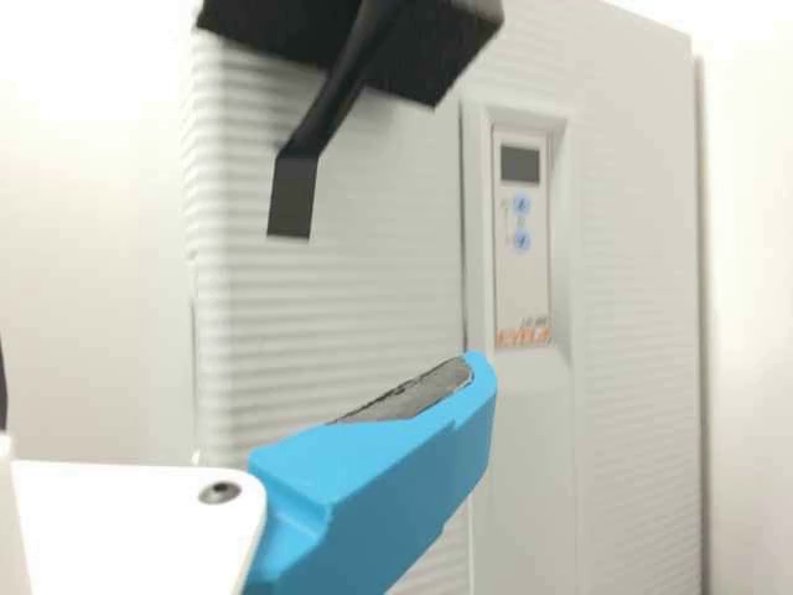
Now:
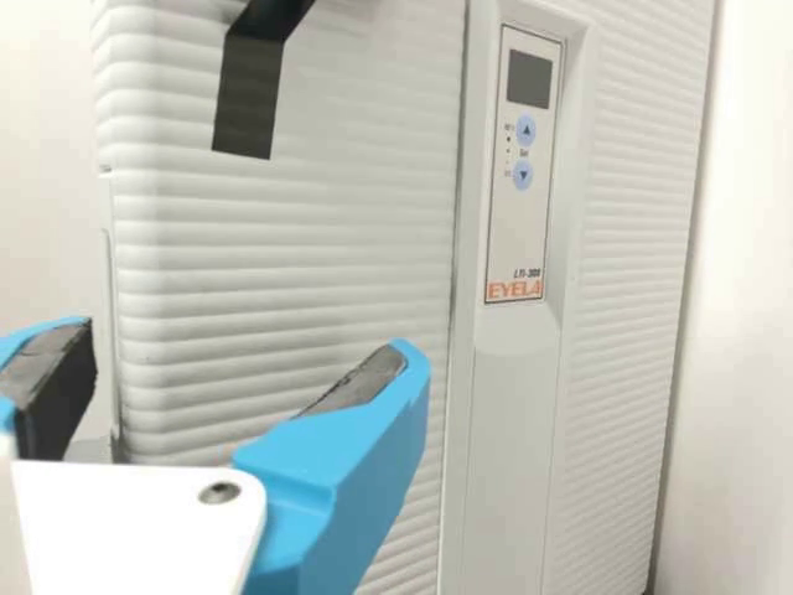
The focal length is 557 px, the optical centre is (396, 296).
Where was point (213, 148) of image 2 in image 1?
[268, 235]
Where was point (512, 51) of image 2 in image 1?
[502, 144]
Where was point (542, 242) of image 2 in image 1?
[544, 295]
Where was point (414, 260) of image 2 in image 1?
[430, 313]
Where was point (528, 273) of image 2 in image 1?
[535, 321]
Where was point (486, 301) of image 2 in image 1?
[497, 347]
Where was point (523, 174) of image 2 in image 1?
[522, 239]
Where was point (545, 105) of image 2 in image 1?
[537, 184]
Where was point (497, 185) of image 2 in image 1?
[499, 249]
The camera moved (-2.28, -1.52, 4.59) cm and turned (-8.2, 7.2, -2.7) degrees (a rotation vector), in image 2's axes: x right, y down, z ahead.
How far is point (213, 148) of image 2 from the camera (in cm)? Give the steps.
In image 1: (268, 235)
Lens distortion: small
Corrected for the turn = (268, 235) rotated by (8.2, -7.2, 2.7) degrees = (192, 140)
Disparity in x = 192 - 213 = -21 px
Pixels from centre = 192 - 396 = -204 px
Depth = (focal length × move right - pixels from centre × move ahead) / disparity = (557 × (-2.28) - (-204) × 4.59) / (-21) = (-1269.96 - (-936.36)) / (-21) = -333.6 / (-21) = 15.9 cm
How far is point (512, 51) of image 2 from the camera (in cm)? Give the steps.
In image 1: (502, 144)
Lens distortion: small
Corrected for the turn = (502, 144) rotated by (8.2, -7.2, 2.7) degrees = (443, 61)
Disparity in x = 443 - 512 = -69 px
Pixels from centre = 443 - 396 = 47 px
Depth = (focal length × move right - pixels from centre × move ahead) / disparity = (557 × (-2.28) - 47 × 4.59) / (-69) = (-1269.96 - 215.73) / (-69) = -1485.69 / (-69) = 21.5 cm
